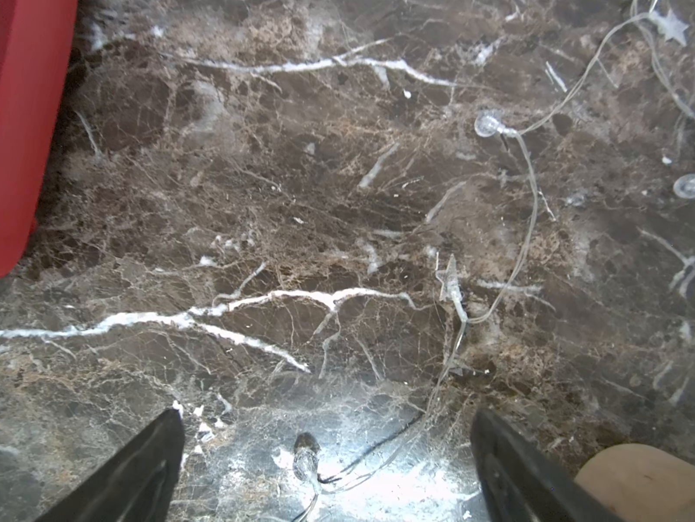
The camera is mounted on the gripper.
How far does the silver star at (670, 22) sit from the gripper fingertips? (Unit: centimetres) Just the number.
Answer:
38.4
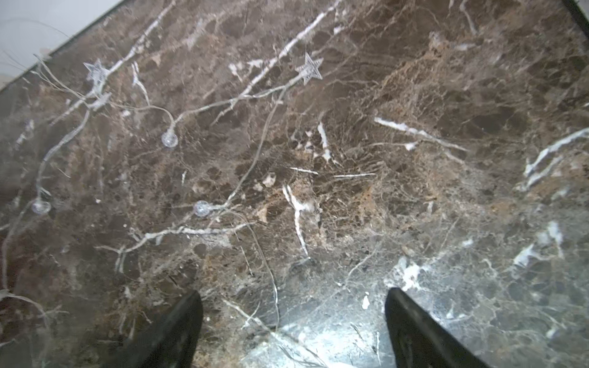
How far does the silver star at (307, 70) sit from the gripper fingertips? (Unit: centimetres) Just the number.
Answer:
21.1
